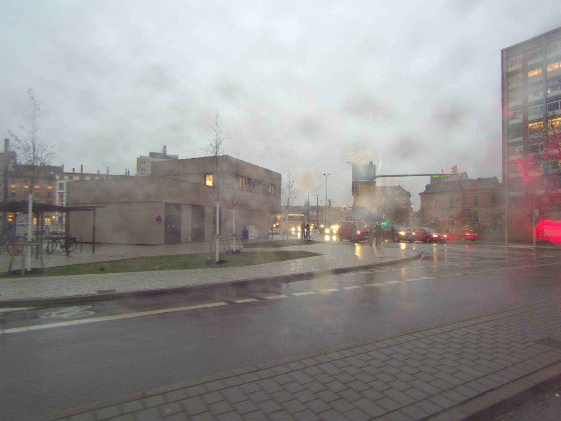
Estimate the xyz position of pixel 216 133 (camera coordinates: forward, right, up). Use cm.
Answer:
(1371, -255, 294)

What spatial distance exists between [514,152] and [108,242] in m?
79.3

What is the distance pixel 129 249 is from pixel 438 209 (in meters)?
54.0

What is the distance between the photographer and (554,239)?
25.7 metres

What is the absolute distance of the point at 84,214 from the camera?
25.7 metres

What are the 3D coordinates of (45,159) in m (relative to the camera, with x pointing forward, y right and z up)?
(11.51, -8.00, 1.66)

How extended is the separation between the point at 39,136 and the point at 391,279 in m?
12.1

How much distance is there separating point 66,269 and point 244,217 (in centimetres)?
2351

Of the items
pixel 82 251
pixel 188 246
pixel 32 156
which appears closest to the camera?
pixel 32 156

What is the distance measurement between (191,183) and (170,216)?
3.84 metres

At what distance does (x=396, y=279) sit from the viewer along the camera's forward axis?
29.4ft

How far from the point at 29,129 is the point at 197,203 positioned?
17019mm

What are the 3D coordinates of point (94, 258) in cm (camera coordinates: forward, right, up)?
(1548, -848, -210)

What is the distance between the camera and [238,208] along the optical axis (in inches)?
1326

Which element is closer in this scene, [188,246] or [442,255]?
[188,246]

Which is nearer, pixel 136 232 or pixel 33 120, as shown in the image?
pixel 33 120

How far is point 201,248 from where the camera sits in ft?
70.4

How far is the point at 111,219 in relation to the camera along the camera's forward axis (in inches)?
967

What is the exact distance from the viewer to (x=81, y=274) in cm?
958

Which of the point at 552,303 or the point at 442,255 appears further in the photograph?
the point at 442,255

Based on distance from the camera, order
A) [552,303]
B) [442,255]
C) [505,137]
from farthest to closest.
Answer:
1. [505,137]
2. [442,255]
3. [552,303]

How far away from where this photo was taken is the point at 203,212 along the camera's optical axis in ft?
93.7

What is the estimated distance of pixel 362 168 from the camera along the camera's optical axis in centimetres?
2679
